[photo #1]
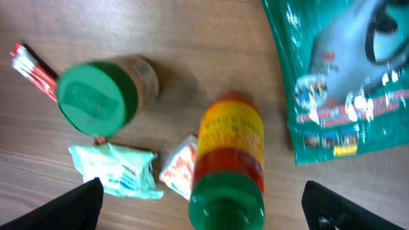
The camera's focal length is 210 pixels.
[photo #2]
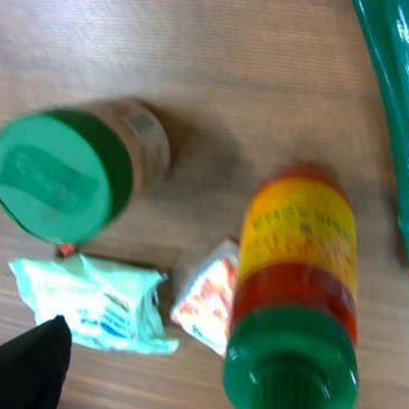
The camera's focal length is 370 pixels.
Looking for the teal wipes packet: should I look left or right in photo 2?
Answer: left
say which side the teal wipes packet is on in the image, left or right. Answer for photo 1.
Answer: left
